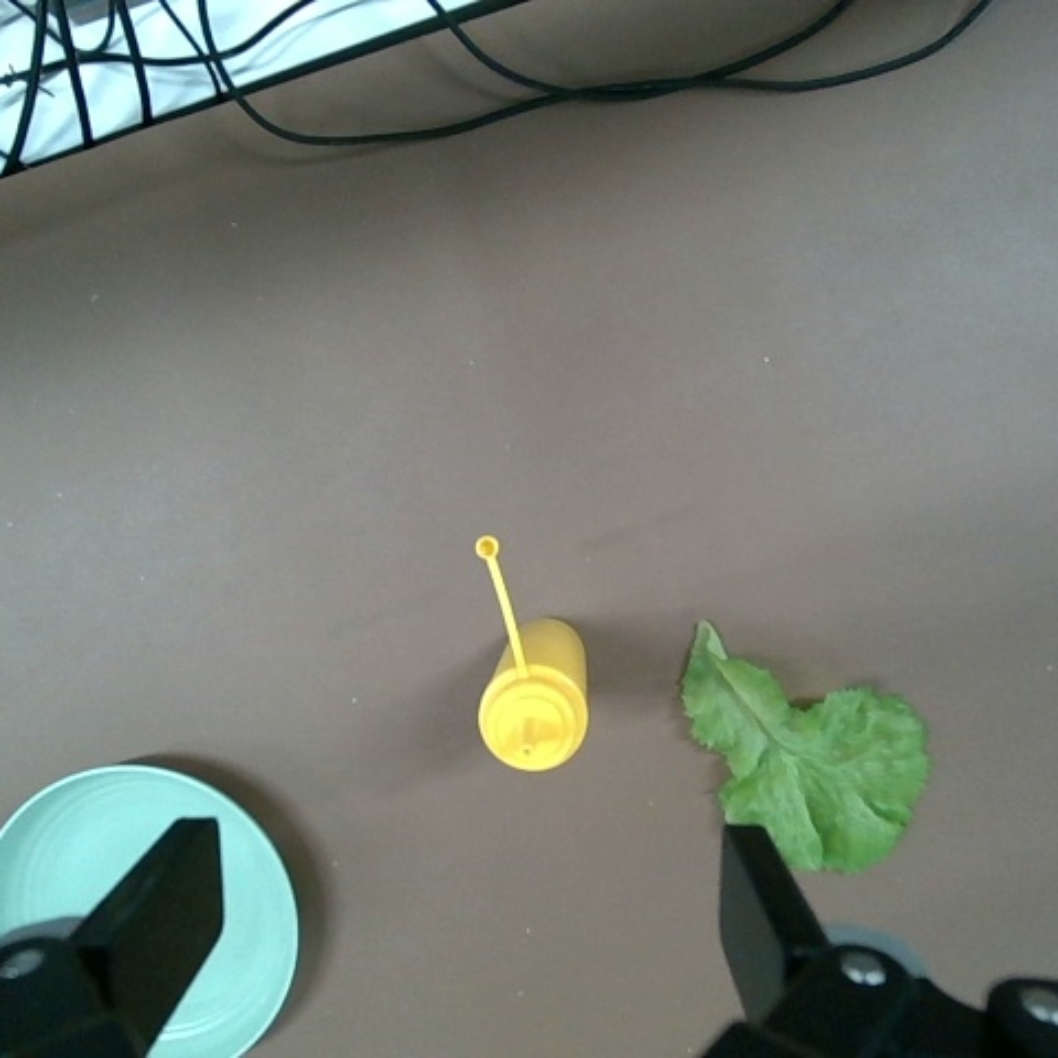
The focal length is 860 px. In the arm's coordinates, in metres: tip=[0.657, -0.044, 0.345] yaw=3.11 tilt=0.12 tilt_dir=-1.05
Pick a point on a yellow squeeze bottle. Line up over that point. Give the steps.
Yellow squeeze bottle: pixel (536, 695)
Going straight down, the gripper lands at: (539, 657)
Offset right in the picture ≈ -0.001 m
Offset up in the picture ≈ -0.012 m
Picture right, in the arm's axes = (cos(yaw), sin(yaw)) = (cos(3.11), sin(3.11)) = (-1.000, 0.032)
Picture up, in the arm's axes = (-sin(yaw), cos(yaw)) = (-0.032, -1.000)
Move = offset right × picture right + offset up × picture up = -0.001 × (-1.000, 0.032) + (-0.012) × (-0.032, -1.000) = (0.001, 0.012) m
Target = tip + move = (0.657, -0.044) + (0.001, 0.012) = (0.658, -0.032) m
Length of the move = √(0.001² + 0.012²) = 0.012 m
Lined up before the move (within 0.02 m)? 0.012 < 0.02, so yes
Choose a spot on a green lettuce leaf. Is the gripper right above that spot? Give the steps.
Green lettuce leaf: pixel (829, 772)
Going straight down, the gripper lands at: (539, 657)
Offset right in the picture ≈ 0.161 m
Offset up in the picture ≈ -0.086 m
Picture right, in the arm's axes = (cos(yaw), sin(yaw)) = (cos(3.11), sin(3.11)) = (-1.000, 0.032)
Picture up, in the arm's axes = (-sin(yaw), cos(yaw)) = (-0.032, -1.000)
Move = offset right × picture right + offset up × picture up = 0.161 × (-1.000, 0.032) + (-0.086) × (-0.032, -1.000) = (-0.158, 0.091) m
Target = tip + move = (0.657, -0.044) + (-0.158, 0.091) = (0.499, 0.047) m
Length of the move = √((-0.158)² + 0.091²) = 0.182 m
Lined up (within 0.02 m)? 0.182 ≥ 0.02, so no
